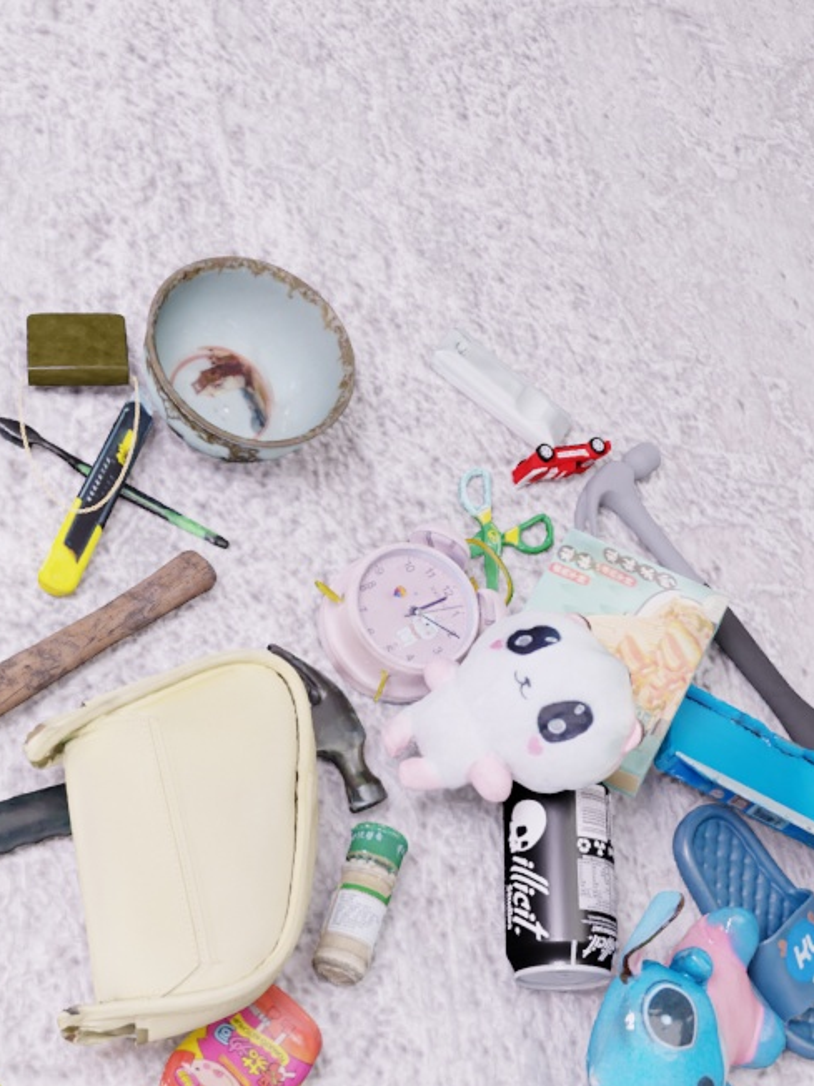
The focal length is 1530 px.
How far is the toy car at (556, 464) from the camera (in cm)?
128.7
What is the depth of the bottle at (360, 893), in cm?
104.7
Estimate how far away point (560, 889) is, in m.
1.061
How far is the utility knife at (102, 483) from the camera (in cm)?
108.7
